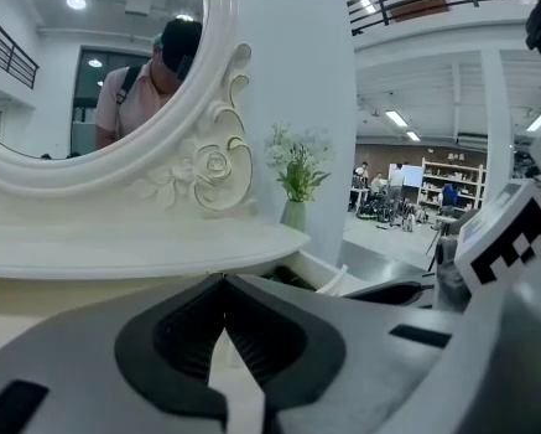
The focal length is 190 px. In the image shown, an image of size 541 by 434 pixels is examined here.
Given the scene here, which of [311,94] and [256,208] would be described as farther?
[311,94]

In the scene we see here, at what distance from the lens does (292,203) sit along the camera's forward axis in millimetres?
395

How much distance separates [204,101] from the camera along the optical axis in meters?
0.24

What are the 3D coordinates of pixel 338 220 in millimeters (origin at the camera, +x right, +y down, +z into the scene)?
(279, 17, 784)

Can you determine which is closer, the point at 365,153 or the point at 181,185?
the point at 181,185

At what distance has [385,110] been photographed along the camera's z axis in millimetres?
3683

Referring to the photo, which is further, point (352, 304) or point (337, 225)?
point (337, 225)

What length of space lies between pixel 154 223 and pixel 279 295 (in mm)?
248

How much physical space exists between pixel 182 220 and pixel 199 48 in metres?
0.29

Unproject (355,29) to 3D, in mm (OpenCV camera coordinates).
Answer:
(1646, -2915, 2138)

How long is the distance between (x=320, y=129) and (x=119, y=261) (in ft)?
1.12

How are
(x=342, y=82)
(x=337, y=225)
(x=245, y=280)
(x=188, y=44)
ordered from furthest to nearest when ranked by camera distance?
(x=337, y=225) > (x=342, y=82) > (x=188, y=44) > (x=245, y=280)

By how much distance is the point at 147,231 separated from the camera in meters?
0.24

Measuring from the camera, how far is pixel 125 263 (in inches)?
5.95

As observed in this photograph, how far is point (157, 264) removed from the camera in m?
0.17

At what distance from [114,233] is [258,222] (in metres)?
0.24

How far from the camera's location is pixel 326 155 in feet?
0.95

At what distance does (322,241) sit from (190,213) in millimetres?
553

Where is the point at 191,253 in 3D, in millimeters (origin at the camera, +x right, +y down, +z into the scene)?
(-89, 45, 203)

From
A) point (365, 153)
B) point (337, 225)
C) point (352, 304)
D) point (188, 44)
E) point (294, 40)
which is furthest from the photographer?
point (365, 153)

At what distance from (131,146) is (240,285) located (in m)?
0.23

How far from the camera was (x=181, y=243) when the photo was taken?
223 millimetres

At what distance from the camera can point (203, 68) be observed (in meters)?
0.22
